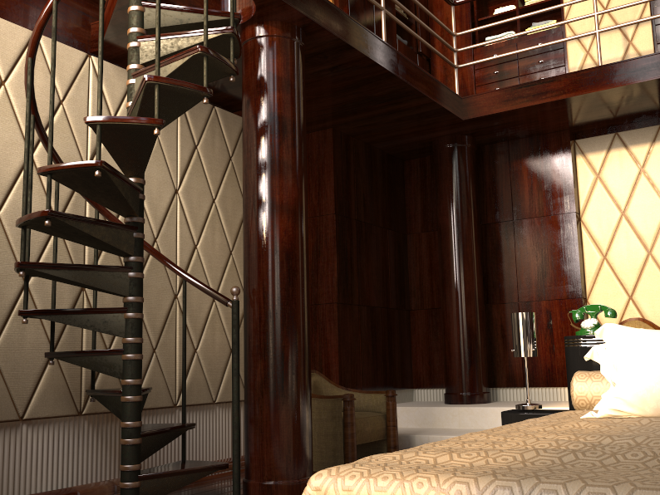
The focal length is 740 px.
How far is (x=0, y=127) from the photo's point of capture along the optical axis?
3.27 metres

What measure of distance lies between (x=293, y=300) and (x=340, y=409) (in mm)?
801

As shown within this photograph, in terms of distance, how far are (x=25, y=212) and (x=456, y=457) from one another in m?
2.13

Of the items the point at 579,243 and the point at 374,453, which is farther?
the point at 579,243

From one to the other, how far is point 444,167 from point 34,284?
3.05m

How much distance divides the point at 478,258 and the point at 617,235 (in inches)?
38.1

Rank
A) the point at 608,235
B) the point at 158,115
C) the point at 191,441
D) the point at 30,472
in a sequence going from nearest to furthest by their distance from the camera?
1. the point at 158,115
2. the point at 30,472
3. the point at 191,441
4. the point at 608,235

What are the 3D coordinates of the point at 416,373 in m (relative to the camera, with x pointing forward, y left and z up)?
(5.70, -0.68, -0.98)

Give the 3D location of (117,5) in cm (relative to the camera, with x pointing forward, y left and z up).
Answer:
(336, 95, 109)

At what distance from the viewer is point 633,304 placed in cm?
496

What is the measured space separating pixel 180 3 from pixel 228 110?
1359 millimetres

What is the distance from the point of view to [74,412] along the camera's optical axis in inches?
135

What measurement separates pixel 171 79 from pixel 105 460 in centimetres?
187

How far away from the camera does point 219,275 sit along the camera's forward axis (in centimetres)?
434

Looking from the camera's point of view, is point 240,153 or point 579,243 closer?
point 240,153

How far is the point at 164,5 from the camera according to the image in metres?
3.28

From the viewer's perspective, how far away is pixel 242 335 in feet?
14.6

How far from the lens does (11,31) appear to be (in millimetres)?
3370

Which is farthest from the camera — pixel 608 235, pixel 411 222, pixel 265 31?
pixel 411 222

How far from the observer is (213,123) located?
445 cm

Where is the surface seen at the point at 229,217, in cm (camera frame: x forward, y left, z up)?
(448, 61, 18)

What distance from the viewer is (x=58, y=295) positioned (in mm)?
3423

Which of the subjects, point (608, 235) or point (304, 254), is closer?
point (304, 254)
